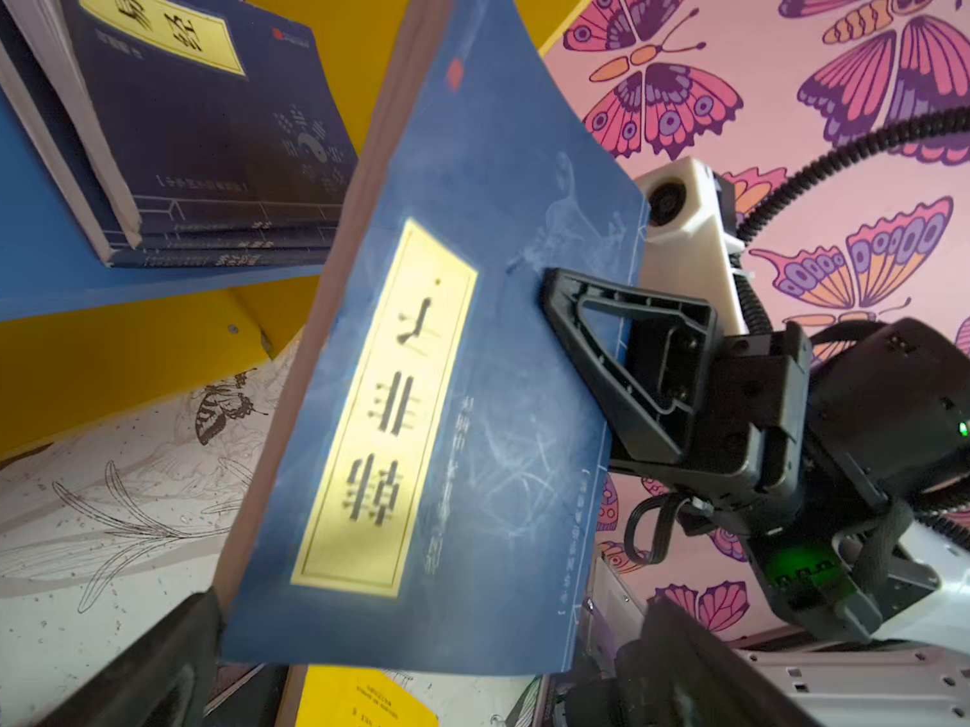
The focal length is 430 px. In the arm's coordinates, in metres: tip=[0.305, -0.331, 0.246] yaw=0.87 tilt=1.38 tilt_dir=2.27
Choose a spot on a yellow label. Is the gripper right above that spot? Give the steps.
Yellow label: pixel (361, 519)
Going straight down, the gripper lands at: (363, 654)
Offset right in the image ≈ -0.015 m
Offset up in the image ≈ 0.021 m
Image right, in the arm's axes = (cos(yaw), sin(yaw)) = (cos(0.87), sin(0.87)) = (0.645, 0.764)
Image up, in the arm's axes = (-sin(yaw), cos(yaw)) = (-0.764, 0.645)
Move = offset right × image right + offset up × image up = -0.015 × (0.645, 0.764) + 0.021 × (-0.764, 0.645) = (-0.026, 0.002) m
Target = tip + move = (0.305, -0.331) + (-0.026, 0.002) = (0.279, -0.329) m
Distance to move = √((-0.026)² + 0.002²) = 0.026 m
Lined up (within 0.02 m)? 0.026 ≥ 0.02, so no
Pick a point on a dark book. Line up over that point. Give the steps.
Dark book: pixel (408, 549)
Going straight down, the gripper lands at: (363, 654)
Offset right in the image ≈ 0.002 m
Offset up in the image ≈ 0.021 m
Image right, in the arm's axes = (cos(yaw), sin(yaw)) = (cos(0.87), sin(0.87)) = (0.645, 0.764)
Image up, in the arm's axes = (-sin(yaw), cos(yaw)) = (-0.764, 0.645)
Move = offset right × image right + offset up × image up = 0.002 × (0.645, 0.764) + 0.021 × (-0.764, 0.645) = (-0.015, 0.015) m
Target = tip + move = (0.305, -0.331) + (-0.015, 0.015) = (0.290, -0.316) m
Distance to move = √((-0.015)² + 0.015²) = 0.021 m
Lined up before moving (within 0.02 m)? 0.021 ≥ 0.02, so no
